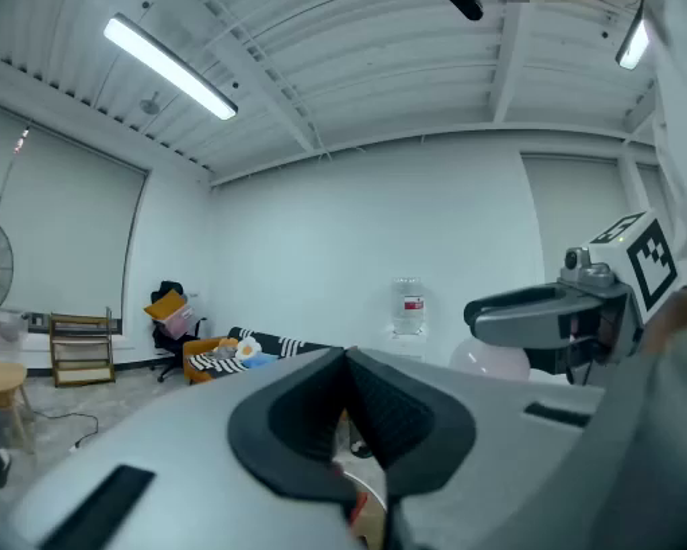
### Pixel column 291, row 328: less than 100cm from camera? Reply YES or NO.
NO

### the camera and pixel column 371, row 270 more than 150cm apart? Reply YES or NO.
YES

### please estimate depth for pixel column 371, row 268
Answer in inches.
Somewhere near 77.7in.

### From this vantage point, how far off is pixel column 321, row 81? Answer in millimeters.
1358mm.

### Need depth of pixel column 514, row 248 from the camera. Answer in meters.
That's 1.524m.

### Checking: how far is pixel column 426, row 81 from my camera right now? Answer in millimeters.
I'd estimate 1281mm.

